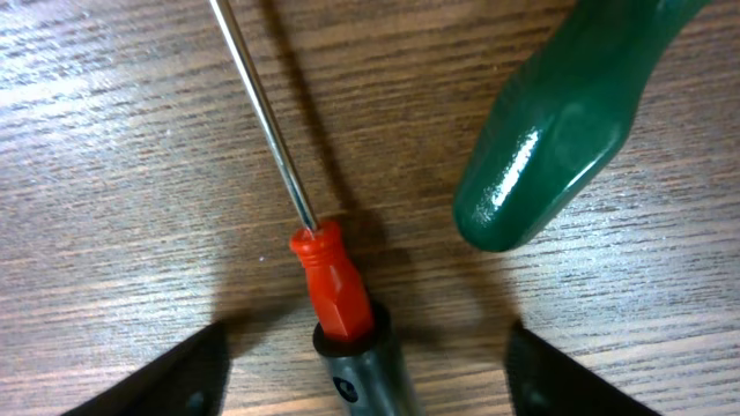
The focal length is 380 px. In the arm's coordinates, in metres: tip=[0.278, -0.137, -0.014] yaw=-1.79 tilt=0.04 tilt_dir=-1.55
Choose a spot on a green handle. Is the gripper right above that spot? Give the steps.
Green handle: at (559, 123)
Spot straight below the gripper: (365, 344)
Offset right in the picture ~ 0.029 m
Offset up in the picture ~ 0.060 m
Picture right, in the arm's axes = (cos(yaw), sin(yaw)) = (cos(-1.79), sin(-1.79)) = (-0.217, -0.976)
Picture up, in the arm's axes = (-sin(yaw), cos(yaw)) = (0.976, -0.217)
Move = offset right * picture right + offset up * picture up = 0.029 * (-0.217, -0.976) + 0.060 * (0.976, -0.217) = (0.052, -0.041) m
Target = tip + move = (0.278, -0.137) + (0.052, -0.041) = (0.330, -0.178) m
Length of the move = sqrt(0.052**2 + (-0.041)**2) = 0.066 m
Lined up (within 0.02 m)? 0.066 >= 0.02, so no
